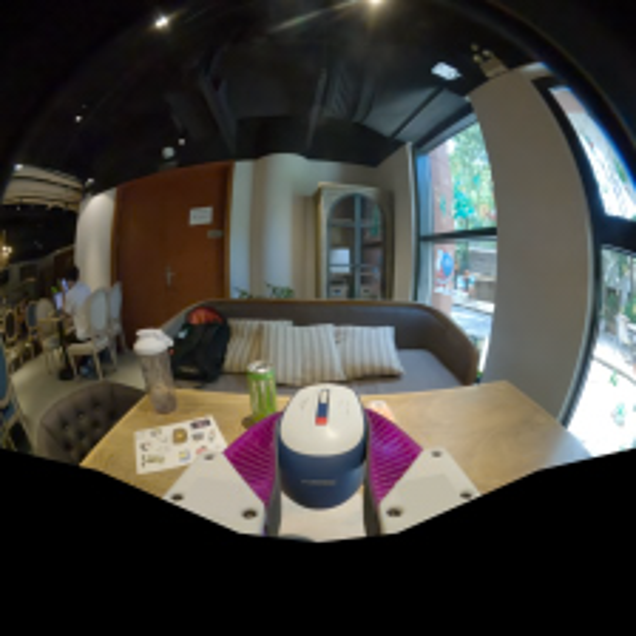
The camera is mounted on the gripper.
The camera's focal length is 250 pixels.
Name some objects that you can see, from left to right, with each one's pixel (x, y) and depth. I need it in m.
beige dining chair: [114, 296], 2.257 m
clear plastic bottle: [151, 344], 0.477 m
brown wooden door: [166, 265], 2.747 m
white sticker sheet: [166, 447], 0.396 m
black backpack: [197, 353], 1.230 m
striped pillow: [245, 336], 1.469 m
green can: [262, 379], 0.477 m
striped pillow: [299, 356], 1.284 m
glass door cabinet: [353, 222], 2.607 m
striped pillow: [364, 350], 1.315 m
gray sofa: [432, 350], 1.418 m

